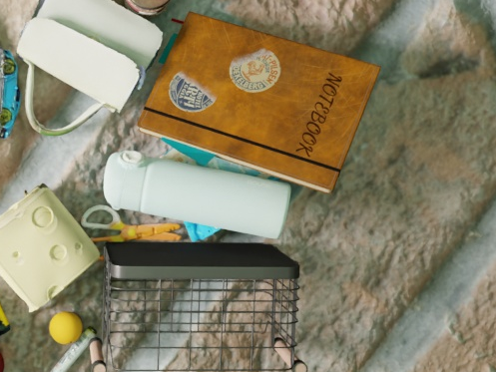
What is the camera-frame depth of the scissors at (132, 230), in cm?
112.2
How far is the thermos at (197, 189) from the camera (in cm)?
103.4
